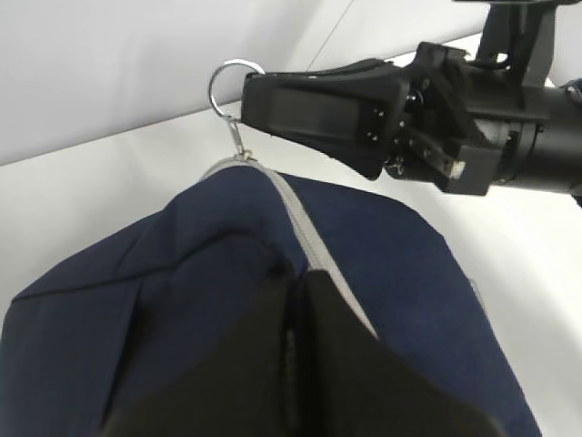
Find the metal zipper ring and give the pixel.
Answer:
(227, 77)

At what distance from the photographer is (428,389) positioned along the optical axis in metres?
0.067

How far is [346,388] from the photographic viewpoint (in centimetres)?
6.6

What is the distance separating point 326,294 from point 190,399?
0.046 metres

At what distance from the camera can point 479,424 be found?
0.056 meters

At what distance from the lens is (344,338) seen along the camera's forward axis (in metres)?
0.083

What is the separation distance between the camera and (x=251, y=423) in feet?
0.177

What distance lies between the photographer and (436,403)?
6.2 cm

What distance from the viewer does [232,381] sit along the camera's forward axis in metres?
0.067

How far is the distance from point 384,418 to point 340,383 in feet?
0.038

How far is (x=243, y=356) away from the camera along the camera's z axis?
7.5cm

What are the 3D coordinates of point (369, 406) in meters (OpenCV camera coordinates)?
(0.011, 0.027, 0.060)

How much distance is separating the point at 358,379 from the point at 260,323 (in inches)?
0.99

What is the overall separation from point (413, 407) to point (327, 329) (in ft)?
0.093

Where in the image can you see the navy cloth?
(145, 291)

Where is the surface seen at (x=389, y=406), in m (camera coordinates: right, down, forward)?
(0.013, 0.027, 0.060)
